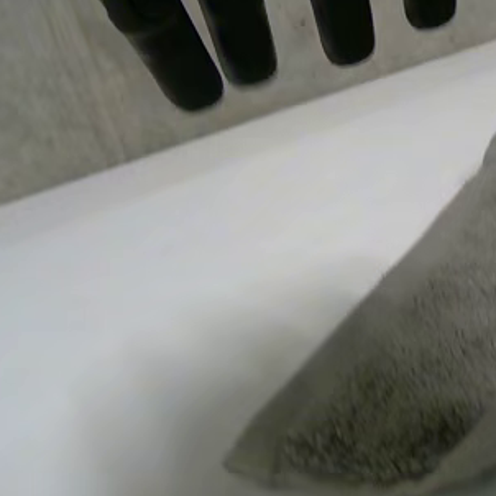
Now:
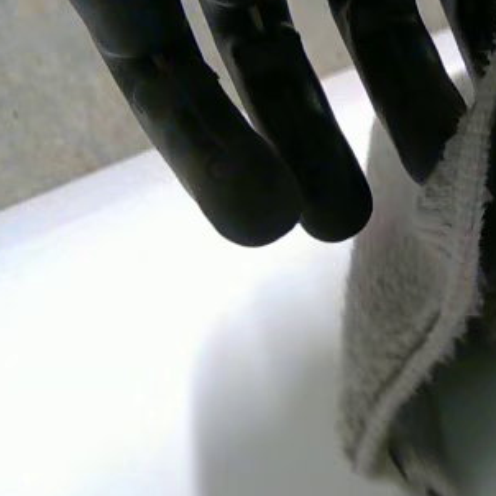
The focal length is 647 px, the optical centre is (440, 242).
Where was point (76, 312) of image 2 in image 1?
out of view
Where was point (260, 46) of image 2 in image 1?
moved
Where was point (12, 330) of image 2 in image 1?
out of view
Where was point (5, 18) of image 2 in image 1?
out of view
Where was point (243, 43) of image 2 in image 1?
moved
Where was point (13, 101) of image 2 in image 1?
out of view
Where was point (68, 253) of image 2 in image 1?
out of view
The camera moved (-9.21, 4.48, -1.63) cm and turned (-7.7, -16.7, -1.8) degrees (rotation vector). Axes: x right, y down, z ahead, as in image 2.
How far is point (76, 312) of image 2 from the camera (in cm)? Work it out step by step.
In image 1: out of view, so can't triangulate
Depth ≈ 28.8 cm
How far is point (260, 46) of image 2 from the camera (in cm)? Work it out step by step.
In image 1: it moved, so can't triangulate
Depth ≈ 13.9 cm
